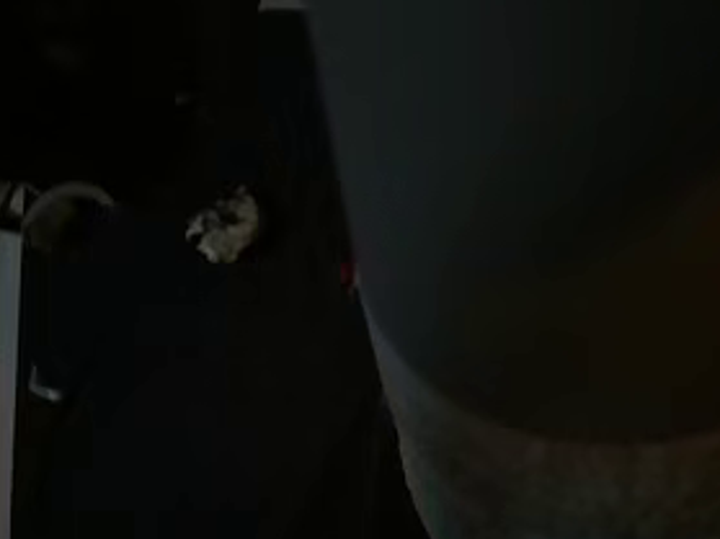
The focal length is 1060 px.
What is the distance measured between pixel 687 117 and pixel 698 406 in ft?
0.062

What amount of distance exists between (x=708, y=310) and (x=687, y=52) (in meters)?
0.015

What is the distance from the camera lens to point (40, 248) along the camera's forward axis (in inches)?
28.68

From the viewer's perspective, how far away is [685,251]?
5.0 centimetres

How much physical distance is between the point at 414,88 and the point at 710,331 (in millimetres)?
20

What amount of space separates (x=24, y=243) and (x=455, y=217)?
723 millimetres

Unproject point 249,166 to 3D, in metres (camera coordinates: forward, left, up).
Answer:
(0.674, 0.069, 0.065)

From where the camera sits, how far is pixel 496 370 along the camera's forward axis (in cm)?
5.8

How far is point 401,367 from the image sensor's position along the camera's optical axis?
0.061 metres

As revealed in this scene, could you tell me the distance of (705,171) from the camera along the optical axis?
0.046 meters

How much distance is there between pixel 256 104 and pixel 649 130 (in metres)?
0.638

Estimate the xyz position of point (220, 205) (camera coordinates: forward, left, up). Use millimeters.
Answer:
(672, 86, 41)

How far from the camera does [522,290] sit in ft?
0.178

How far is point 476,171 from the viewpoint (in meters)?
0.052

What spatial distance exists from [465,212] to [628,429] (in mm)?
16

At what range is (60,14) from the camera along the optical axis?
0.692 meters

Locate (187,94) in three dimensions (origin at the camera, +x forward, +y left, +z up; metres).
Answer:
(0.690, 0.110, 0.113)

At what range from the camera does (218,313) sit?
0.687 meters
